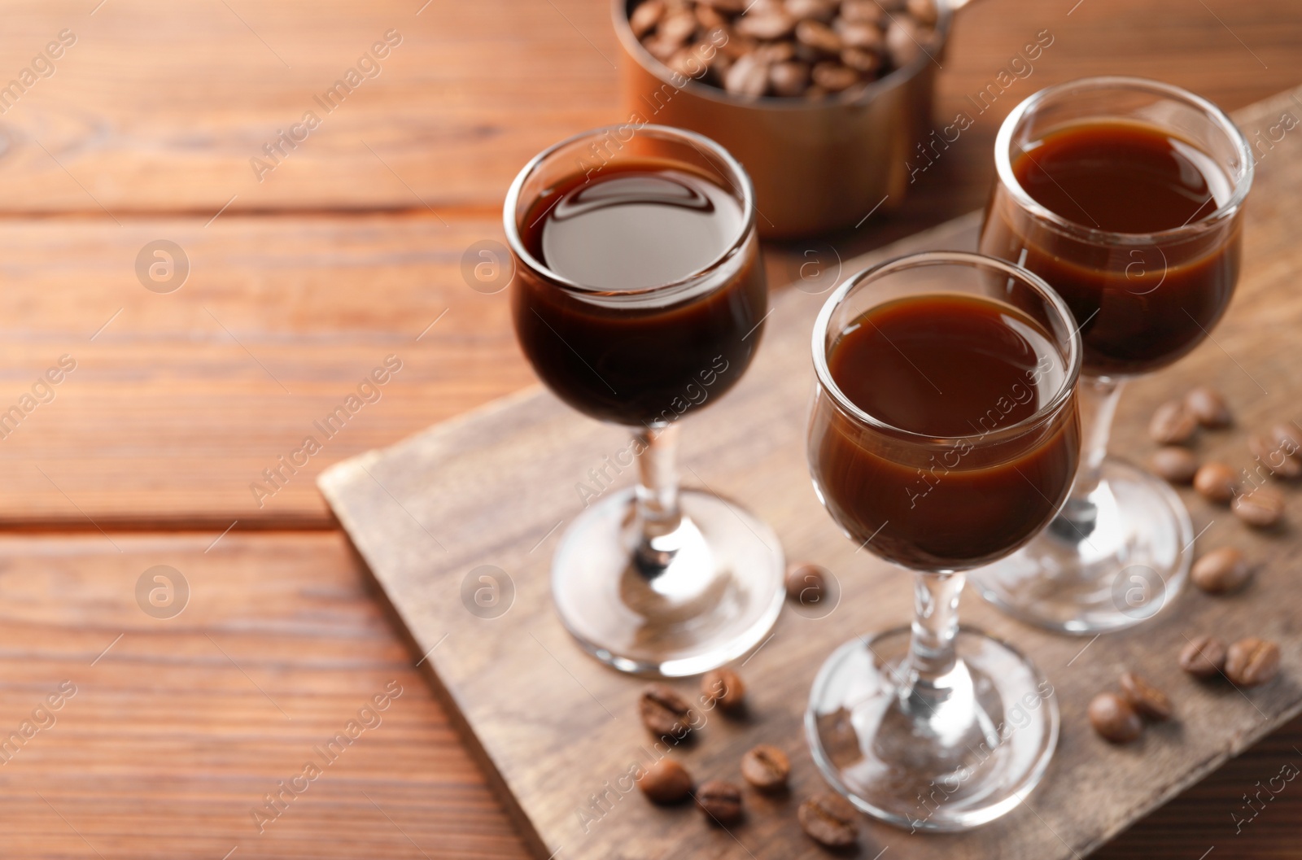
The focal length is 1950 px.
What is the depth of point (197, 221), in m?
0.492
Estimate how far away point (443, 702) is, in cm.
39.8
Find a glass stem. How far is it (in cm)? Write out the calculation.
Location: (1090, 456)
Edge pixels: (1073, 540), (1104, 377)
Size in pixels = sqrt((1104 - 1073)^2 + (540 - 377)^2) = 166 px
Real size: about 3.5 cm
Distance from the camera = focal length * real size / size in pixels = 1950 * 3.5 / 166 = 41.1 cm
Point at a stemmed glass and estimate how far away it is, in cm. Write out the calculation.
Location: (941, 525)
Edge pixels: (926, 829), (950, 255)
Size in pixels = sqrt((950 - 926)^2 + (829 - 255)^2) = 575 px
Real size: about 10.1 cm
Distance from the camera = focal length * real size / size in pixels = 1950 * 10.1 / 575 = 34.3 cm
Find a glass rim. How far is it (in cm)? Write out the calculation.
Location: (947, 259)
Edge pixels: (814, 334), (1082, 350)
Size in pixels = sqrt((1082 - 814)^2 + (350 - 334)^2) = 268 px
Real size: about 4.6 cm
Distance from the camera = focal length * real size / size in pixels = 1950 * 4.6 / 268 = 33.5 cm
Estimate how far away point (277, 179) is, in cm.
50.3
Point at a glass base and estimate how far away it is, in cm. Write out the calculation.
Location: (930, 736)
Edge pixels: (805, 723), (1055, 739)
Size in pixels = sqrt((1055 - 805)^2 + (739 - 723)^2) = 251 px
Real size: about 4.9 cm
Distance from the camera = focal length * real size / size in pixels = 1950 * 4.9 / 251 = 38.1 cm
